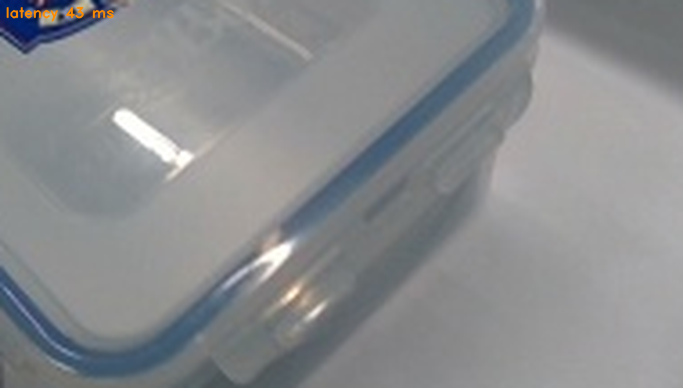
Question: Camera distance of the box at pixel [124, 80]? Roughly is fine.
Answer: 15cm

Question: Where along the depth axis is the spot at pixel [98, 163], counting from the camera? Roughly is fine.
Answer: 14cm

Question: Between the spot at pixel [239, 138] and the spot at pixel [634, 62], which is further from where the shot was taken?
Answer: The spot at pixel [634, 62]

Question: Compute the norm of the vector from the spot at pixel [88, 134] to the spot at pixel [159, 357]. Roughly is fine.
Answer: 5cm

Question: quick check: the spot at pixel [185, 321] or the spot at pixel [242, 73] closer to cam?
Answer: The spot at pixel [185, 321]

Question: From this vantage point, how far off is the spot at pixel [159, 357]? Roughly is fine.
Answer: 12cm

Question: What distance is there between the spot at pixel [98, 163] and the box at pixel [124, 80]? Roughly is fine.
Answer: 2cm

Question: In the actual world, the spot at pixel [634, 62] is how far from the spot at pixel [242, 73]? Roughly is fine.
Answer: 14cm

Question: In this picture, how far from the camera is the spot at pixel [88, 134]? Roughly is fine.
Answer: 15cm

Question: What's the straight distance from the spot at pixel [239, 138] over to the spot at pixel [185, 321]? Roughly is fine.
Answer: 4cm

